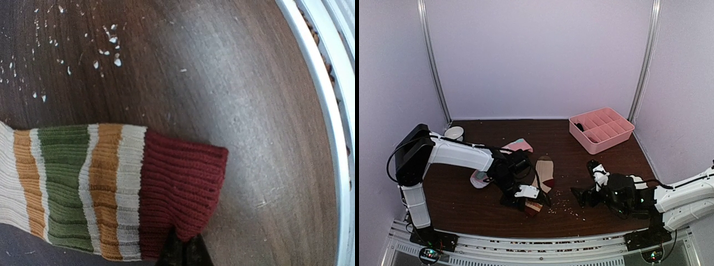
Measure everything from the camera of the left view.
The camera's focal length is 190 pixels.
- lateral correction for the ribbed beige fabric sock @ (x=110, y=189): left
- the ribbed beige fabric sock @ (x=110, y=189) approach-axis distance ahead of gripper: 6 mm
